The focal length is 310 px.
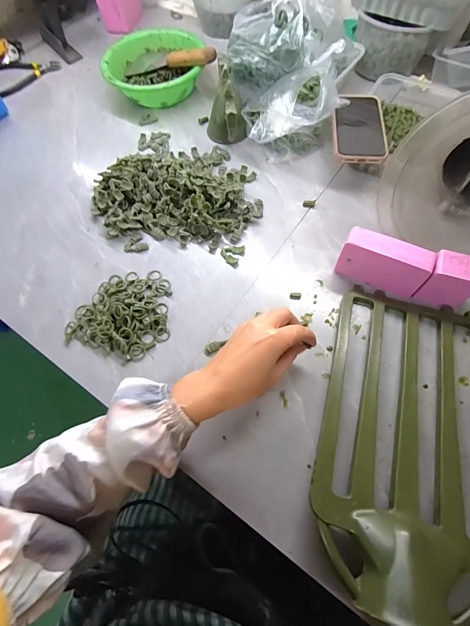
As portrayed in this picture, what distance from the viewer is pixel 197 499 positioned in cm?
47.4

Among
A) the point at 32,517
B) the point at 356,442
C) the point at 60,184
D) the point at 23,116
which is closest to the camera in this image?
the point at 32,517

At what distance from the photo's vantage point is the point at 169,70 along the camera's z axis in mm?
620

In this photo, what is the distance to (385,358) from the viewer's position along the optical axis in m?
0.40

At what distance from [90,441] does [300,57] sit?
2.051 feet

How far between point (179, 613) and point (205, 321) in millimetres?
323

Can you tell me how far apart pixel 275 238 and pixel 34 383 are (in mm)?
1504

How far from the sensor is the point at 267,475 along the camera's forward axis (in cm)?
35.3

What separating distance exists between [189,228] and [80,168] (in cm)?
26.5

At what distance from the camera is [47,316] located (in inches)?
17.64

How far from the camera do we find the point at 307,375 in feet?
1.30

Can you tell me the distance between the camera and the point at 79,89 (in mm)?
677

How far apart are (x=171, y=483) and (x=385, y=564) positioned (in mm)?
317

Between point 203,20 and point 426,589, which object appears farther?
point 203,20

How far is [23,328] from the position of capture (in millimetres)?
444

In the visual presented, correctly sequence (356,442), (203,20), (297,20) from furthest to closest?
(203,20) > (297,20) > (356,442)

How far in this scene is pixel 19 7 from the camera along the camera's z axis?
2.347ft

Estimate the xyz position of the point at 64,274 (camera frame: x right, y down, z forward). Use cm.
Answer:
(-26.1, -6.0, 48.0)

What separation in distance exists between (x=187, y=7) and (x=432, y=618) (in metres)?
1.19

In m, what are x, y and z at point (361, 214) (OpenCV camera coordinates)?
(0.202, -0.157, 0.500)

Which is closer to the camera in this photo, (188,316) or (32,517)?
(32,517)

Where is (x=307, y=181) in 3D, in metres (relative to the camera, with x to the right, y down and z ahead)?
(0.125, -0.227, 0.541)

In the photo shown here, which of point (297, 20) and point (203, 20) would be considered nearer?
point (297, 20)
